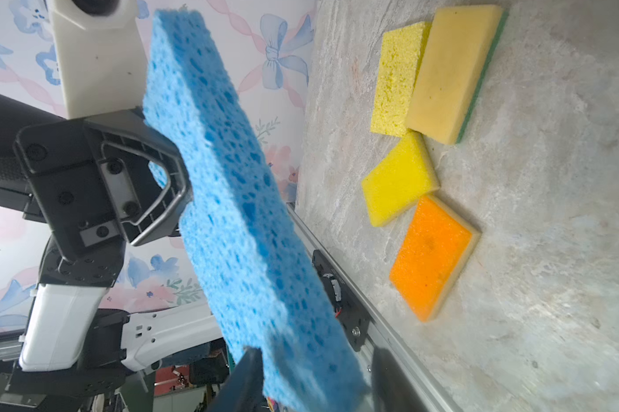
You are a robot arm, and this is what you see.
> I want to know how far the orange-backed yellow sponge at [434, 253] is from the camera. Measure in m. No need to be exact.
0.31
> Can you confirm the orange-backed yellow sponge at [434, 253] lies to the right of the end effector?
Yes
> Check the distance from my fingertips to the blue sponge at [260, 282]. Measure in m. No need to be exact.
0.03
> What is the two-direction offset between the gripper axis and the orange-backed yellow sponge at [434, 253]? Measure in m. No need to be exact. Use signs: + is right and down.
0.13, 0.10
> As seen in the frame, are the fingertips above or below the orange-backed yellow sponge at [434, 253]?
Below
